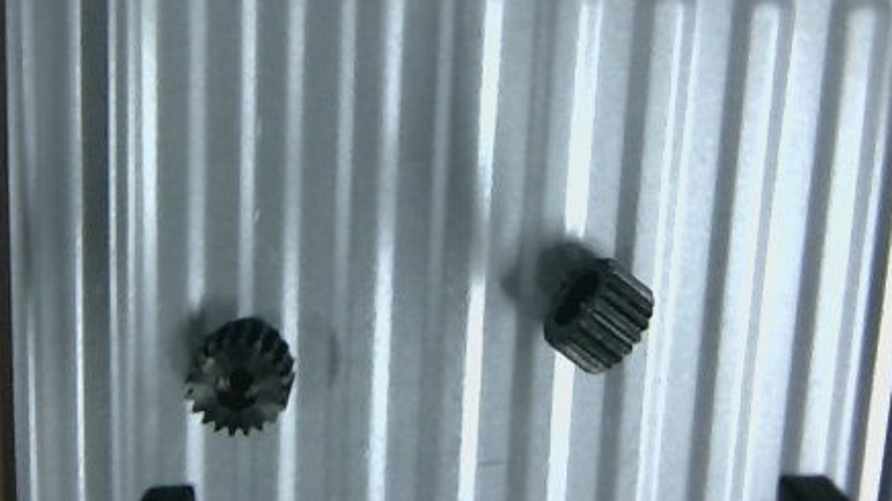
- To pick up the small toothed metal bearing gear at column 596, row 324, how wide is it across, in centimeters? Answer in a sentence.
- The true width of the small toothed metal bearing gear at column 596, row 324 is 1.9 centimeters.
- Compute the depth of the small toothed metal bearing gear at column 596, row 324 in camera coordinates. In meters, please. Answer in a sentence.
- Seen from the camera, the small toothed metal bearing gear at column 596, row 324 lies at a depth of 0.189 meters.
